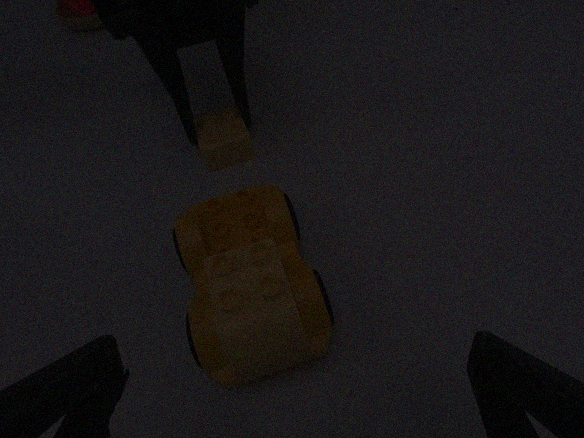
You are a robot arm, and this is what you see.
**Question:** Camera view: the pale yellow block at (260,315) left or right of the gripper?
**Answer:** Left for the pale yellow block at (260,315).

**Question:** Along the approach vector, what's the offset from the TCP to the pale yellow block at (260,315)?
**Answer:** Close to 3.7 cm.

